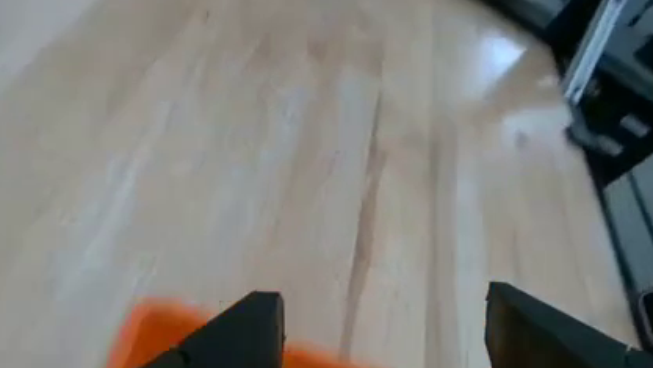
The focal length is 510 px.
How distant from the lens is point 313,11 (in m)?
0.414

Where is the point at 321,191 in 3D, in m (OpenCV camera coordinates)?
(-0.003, 0.005, 0.289)

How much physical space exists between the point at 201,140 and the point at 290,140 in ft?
0.184

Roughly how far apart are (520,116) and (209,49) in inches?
11.97

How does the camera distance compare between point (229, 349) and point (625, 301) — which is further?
point (625, 301)

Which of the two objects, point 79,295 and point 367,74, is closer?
point 79,295

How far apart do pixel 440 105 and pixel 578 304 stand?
185mm

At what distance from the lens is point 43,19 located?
0.269 metres

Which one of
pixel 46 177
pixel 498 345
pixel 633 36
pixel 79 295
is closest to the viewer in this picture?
pixel 498 345

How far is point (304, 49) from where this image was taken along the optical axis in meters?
0.373

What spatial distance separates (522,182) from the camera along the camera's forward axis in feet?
1.334

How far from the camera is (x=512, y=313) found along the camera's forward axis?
0.089m

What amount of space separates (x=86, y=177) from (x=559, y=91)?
0.518m

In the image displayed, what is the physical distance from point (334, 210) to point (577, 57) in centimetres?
45.7

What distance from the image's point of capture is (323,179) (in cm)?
29.6

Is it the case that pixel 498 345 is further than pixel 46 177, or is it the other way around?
pixel 46 177

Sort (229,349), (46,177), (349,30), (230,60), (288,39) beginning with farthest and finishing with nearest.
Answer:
(349,30) > (288,39) > (230,60) > (46,177) > (229,349)

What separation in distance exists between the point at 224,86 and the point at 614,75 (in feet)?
1.886

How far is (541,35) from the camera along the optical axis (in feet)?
2.141

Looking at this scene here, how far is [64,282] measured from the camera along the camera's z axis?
0.627ft

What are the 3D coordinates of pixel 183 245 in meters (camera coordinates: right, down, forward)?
(-0.063, 0.027, 0.226)

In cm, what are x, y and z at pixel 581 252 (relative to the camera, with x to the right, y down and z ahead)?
(19.7, 5.3, 38.3)

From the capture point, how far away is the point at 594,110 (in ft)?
2.277
